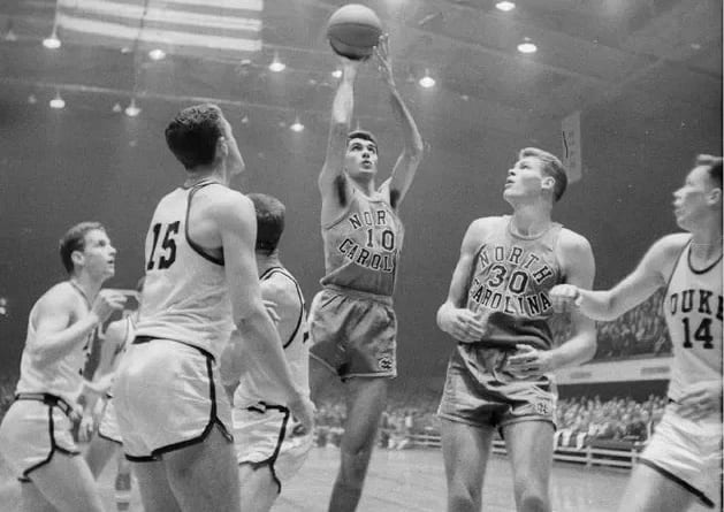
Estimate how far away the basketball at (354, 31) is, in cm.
437.5
